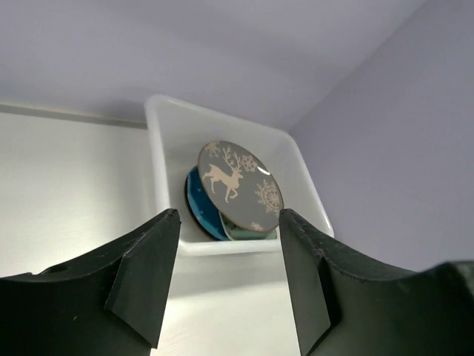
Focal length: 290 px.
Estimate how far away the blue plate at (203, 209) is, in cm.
55.4
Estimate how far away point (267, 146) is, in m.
0.740
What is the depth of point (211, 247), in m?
0.428
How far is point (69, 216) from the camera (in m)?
0.456
